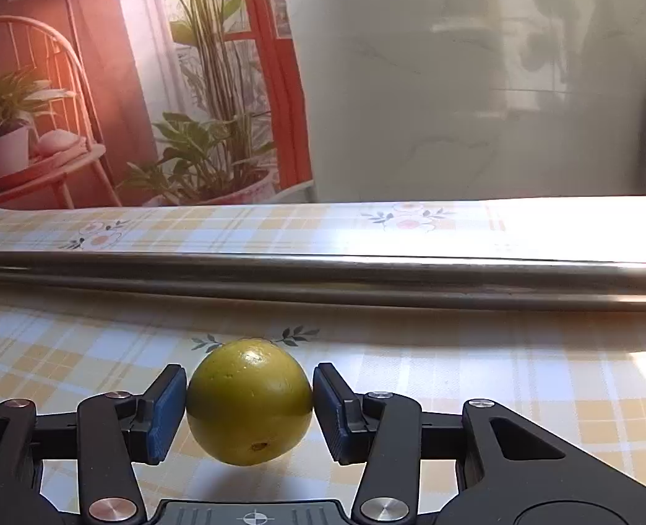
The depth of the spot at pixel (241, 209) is 0.410 meters.
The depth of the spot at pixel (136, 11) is 0.802 meters.
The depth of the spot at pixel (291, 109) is 1.090 meters.
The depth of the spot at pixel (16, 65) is 0.703 meters.
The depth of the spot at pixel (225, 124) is 1.016 meters.
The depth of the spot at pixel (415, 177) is 1.349 meters.
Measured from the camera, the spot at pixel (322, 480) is 0.170 meters away.
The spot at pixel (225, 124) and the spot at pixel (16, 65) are 0.491 meters apart.
